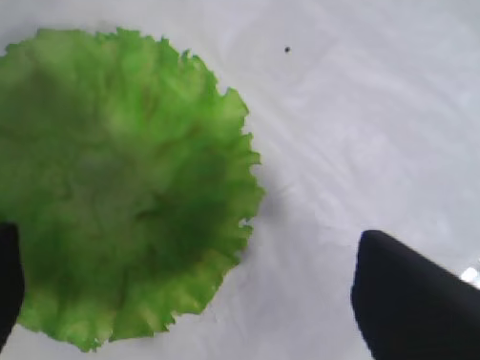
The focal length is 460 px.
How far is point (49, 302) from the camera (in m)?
0.168
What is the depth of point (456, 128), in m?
0.174
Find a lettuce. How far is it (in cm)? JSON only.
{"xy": [102, 180], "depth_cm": 16.9}
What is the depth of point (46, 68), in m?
0.171
